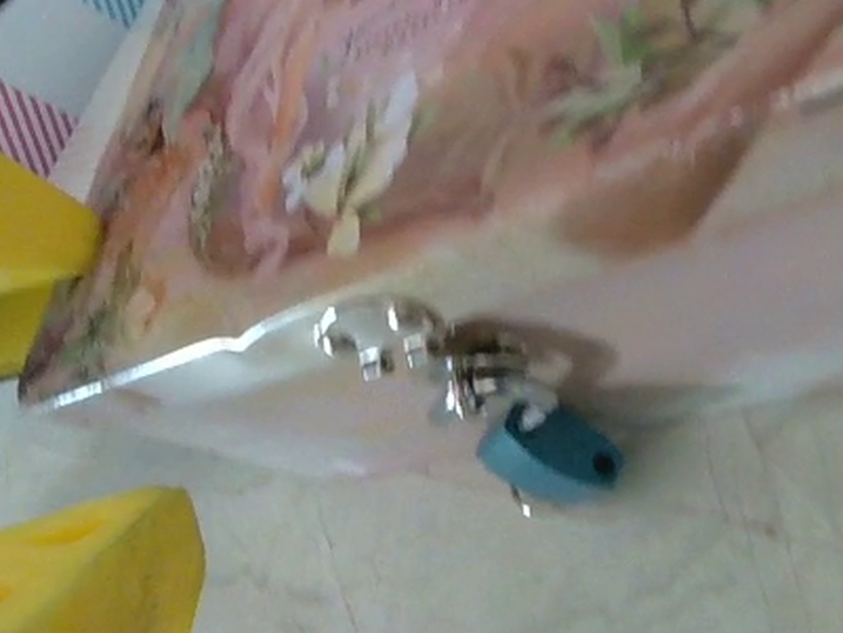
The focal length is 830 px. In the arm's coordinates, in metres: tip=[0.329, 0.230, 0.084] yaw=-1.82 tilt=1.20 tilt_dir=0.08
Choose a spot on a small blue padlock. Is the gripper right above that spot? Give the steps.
Small blue padlock: pixel (551, 455)
Going straight down, the gripper lands at: (810, 617)
Offset right in the image ≈ -0.034 m
Offset up in the image ≈ 0.029 m
Image right, in the arm's axes = (cos(yaw), sin(yaw)) = (cos(-1.82), sin(-1.82)) = (-0.247, -0.969)
Image up, in the arm's axes = (-sin(yaw), cos(yaw)) = (0.969, -0.247)
Move = offset right × image right + offset up × image up = -0.034 × (-0.247, -0.969) + 0.029 × (0.969, -0.247) = (0.036, 0.026) m
Goal = tip + move = (0.329, 0.230) + (0.036, 0.026) = (0.365, 0.256) m
Distance to move = √(0.036² + 0.026²) = 0.044 m
Lined up (within 0.02 m)? 0.044 ≥ 0.02, so no
